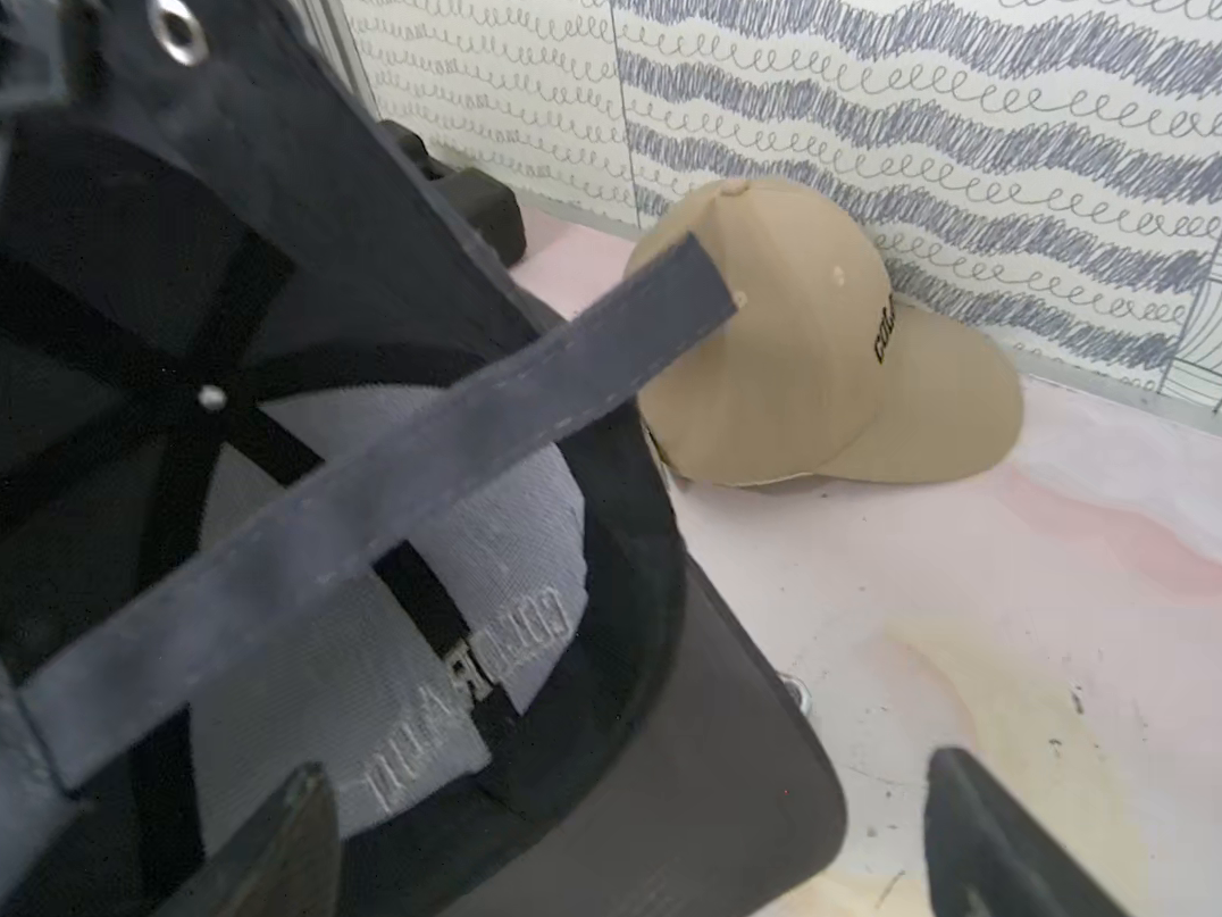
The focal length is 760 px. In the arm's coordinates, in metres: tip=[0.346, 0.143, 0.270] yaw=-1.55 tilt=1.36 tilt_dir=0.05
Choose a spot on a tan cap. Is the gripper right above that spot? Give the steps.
Tan cap: at (814, 361)
Going straight down, the gripper lands: below the picture
Offset right in the picture ≈ 0.084 m
Offset up in the picture ≈ 0.278 m
Picture right, in the arm's axes = (cos(yaw), sin(yaw)) = (cos(-1.55), sin(-1.55)) = (0.021, -1.000)
Picture up, in the arm's axes = (-sin(yaw), cos(yaw)) = (1.000, 0.021)
Move = offset right × picture right + offset up × picture up = 0.084 × (0.021, -1.000) + 0.278 × (1.000, 0.021) = (0.280, -0.078) m
New position = tip + move = (0.346, 0.143) + (0.280, -0.078) = (0.626, 0.065) m
Length of the move = √(0.280² + (-0.078)²) = 0.291 m
Lined up (within 0.02 m)? 0.291 ≥ 0.02, so no
